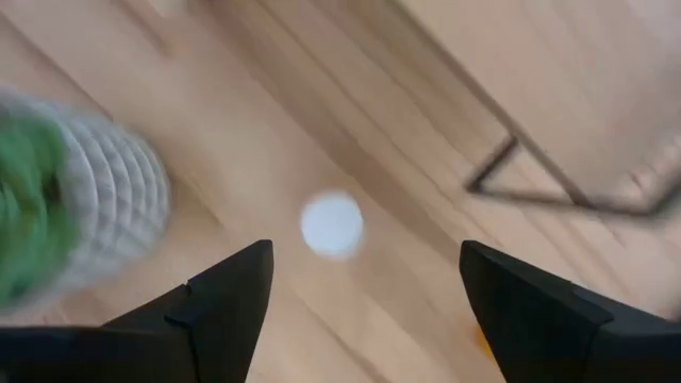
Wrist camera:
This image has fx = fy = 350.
What distance separates the point at (184, 87) from the camera? No need to be exact. Reply in plain English.
Roughly 30 centimeters.
camera distance: the point at (353, 75) less than the point at (38, 148)?
Nope
Is it the point at (542, 149) or the point at (259, 121) that's closer to the camera? Reply in plain English.
I'd say the point at (542, 149).
What depth does the camera see the point at (20, 72) at? No need to be exact. Reply in plain English.
Looks like 30 centimeters.
